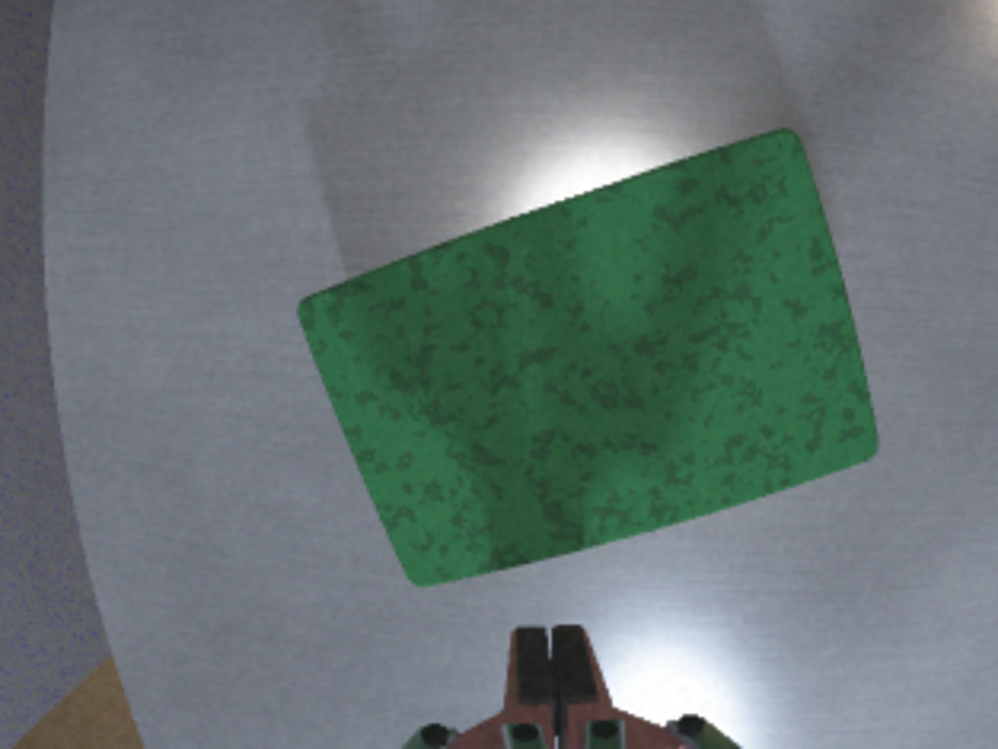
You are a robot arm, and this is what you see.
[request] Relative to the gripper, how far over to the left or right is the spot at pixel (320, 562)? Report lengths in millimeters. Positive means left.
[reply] 64
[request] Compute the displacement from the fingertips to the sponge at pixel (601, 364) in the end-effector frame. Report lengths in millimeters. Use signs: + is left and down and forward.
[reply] -9, -67, -2
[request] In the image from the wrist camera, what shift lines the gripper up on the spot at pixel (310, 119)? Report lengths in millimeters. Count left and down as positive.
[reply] 59, -126
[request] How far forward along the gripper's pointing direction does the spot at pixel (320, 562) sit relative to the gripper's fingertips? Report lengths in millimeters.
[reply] 48
